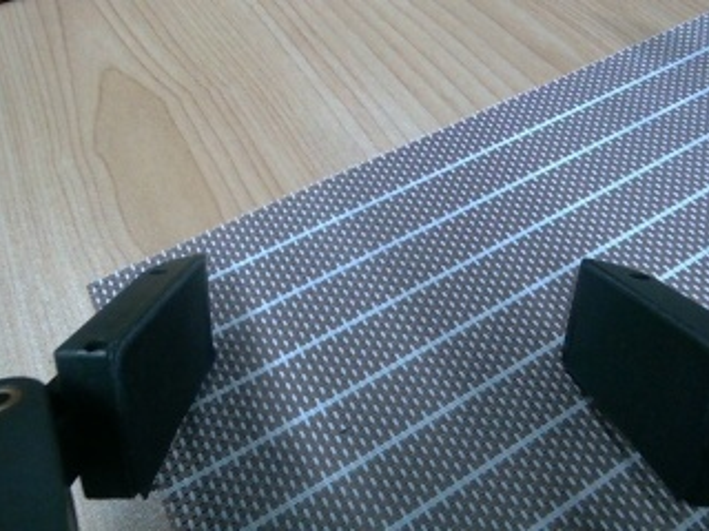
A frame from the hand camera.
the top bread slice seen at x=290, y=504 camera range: not in this picture
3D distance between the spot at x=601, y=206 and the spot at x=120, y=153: 127 millimetres
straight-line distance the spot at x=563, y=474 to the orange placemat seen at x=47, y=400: not in view
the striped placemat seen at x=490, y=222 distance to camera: 121 millimetres
